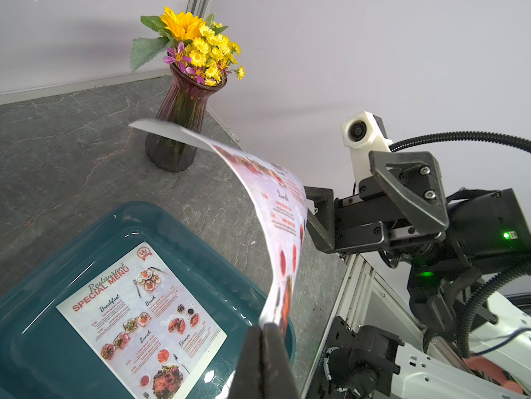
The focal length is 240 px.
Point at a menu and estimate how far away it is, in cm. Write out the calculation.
Location: (148, 329)
Edges: (100, 273), (195, 383)
Span in pixels = sqrt((195 - 100)^2 + (383 - 273)^2) = 145 px
Actual span ≈ 21.0 cm
Depth = focal length * actual span / span in pixels = 240 * 21.0 / 145 = 34.8 cm
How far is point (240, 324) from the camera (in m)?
0.43
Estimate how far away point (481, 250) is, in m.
0.21
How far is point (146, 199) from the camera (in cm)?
46.5
